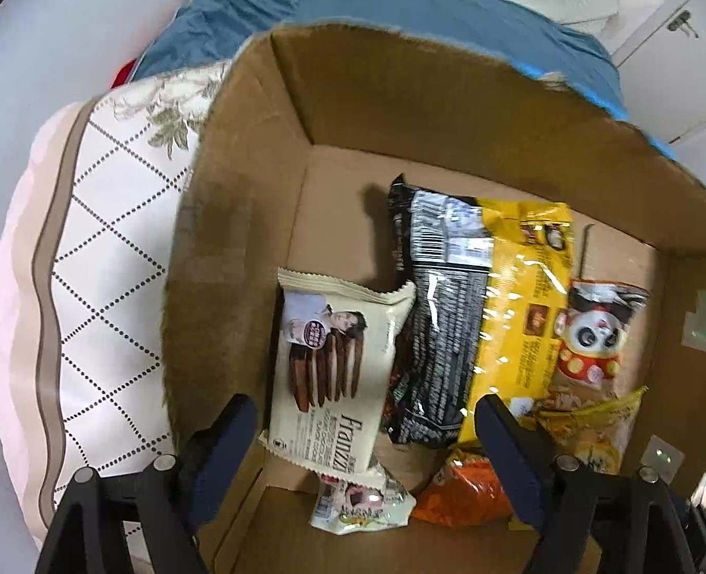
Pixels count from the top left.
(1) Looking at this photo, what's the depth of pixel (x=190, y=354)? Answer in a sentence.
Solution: The distance from the camera to pixel (x=190, y=354) comes out to 9 cm.
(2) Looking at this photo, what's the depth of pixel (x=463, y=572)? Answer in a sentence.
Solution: The distance from the camera to pixel (x=463, y=572) comes out to 12 cm.
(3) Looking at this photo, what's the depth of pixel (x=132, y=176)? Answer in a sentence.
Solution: The distance from the camera to pixel (x=132, y=176) comes out to 19 cm.
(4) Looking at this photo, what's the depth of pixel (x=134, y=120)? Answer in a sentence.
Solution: The distance from the camera to pixel (x=134, y=120) comes out to 18 cm.
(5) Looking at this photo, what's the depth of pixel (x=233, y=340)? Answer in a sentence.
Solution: The distance from the camera to pixel (x=233, y=340) comes out to 12 cm.
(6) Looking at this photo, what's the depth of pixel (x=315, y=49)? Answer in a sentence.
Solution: The distance from the camera to pixel (x=315, y=49) comes out to 9 cm.
